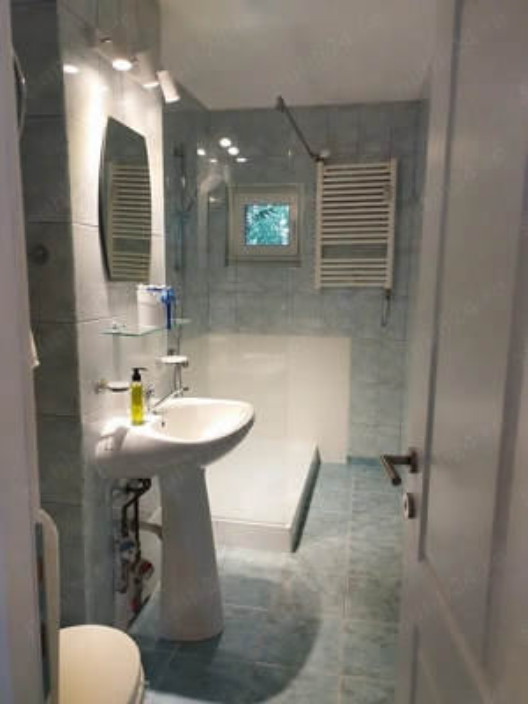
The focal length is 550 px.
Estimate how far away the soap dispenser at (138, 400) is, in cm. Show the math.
Edges: (137, 367), (137, 425)
Real size ≈ 21.6 cm
Size in the image = 425 - 367 = 58 px
Depth = focal length × real size / size in the image = 550 × 21.6 / 58 = 204.8 cm
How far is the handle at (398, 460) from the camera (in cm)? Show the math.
Edges: (381, 464), (417, 455)
Real size ≈ 6.9 cm
Size in the image = √((417 - 381)² + (464 - 455)²) = 37 px
Depth = focal length × real size / size in the image = 550 × 6.9 / 37 = 102.6 cm
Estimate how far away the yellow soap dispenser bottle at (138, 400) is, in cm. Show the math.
Edges: (135, 367), (137, 425)
Real size ≈ 21.4 cm
Size in the image = √((137 - 135)² + (425 - 367)²) = 58 px
Depth = focal length × real size / size in the image = 550 × 21.4 / 58 = 202.9 cm
